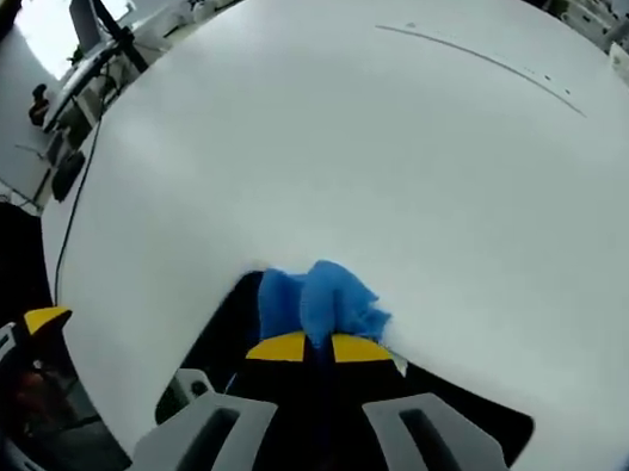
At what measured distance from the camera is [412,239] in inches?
5.92

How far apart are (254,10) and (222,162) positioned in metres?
0.46

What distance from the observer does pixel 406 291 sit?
14.1 cm

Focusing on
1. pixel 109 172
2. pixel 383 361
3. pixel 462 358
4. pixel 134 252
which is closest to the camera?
pixel 383 361

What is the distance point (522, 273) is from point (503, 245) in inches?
0.99

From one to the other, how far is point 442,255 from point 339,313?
0.254ft

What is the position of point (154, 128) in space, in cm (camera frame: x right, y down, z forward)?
(-20.9, -13.8, 25.8)

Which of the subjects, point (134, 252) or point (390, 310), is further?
point (134, 252)

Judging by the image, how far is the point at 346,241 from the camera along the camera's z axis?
0.520 feet

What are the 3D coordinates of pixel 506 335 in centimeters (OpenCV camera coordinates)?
(12.1, 6.5, 11.5)

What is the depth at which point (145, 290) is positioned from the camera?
0.18 meters

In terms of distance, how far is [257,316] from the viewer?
14.7cm

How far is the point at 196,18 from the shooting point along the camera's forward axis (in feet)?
8.31

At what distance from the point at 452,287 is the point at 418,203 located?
60 mm

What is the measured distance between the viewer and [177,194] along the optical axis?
0.20 meters

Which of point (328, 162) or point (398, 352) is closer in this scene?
point (398, 352)

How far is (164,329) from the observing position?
16.1cm

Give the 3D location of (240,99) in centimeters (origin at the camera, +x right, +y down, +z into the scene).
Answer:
(-8.0, -14.6, 23.5)

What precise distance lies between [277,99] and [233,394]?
24.2cm

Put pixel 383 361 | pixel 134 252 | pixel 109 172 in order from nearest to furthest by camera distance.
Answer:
pixel 383 361
pixel 134 252
pixel 109 172

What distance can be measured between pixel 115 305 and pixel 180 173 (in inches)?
5.76

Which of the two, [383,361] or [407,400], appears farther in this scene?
[383,361]

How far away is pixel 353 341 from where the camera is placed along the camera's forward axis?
0.332ft
